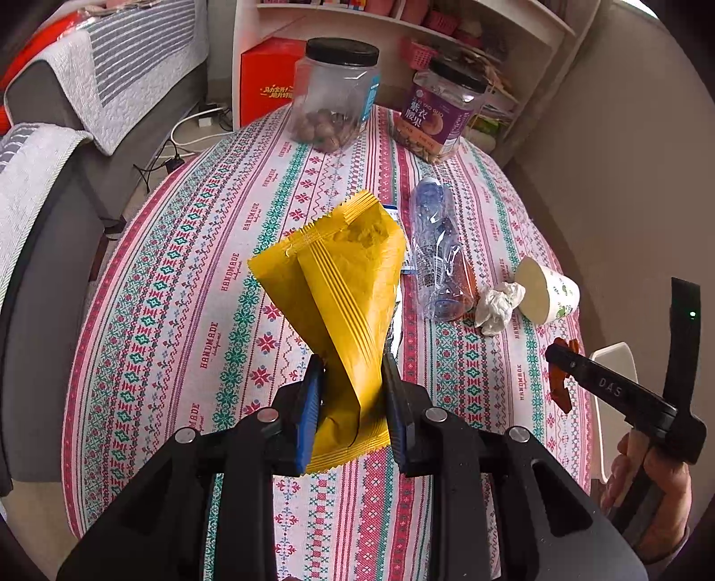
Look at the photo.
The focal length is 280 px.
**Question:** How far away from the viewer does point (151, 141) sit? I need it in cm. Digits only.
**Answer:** 53.9

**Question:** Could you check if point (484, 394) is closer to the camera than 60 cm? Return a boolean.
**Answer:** true

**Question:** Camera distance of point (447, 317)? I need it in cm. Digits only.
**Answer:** 25.7

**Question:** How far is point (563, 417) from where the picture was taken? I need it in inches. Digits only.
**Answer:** 9.6

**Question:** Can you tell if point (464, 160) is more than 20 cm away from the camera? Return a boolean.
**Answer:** true

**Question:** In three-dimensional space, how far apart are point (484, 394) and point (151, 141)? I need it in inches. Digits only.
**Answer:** 37.1

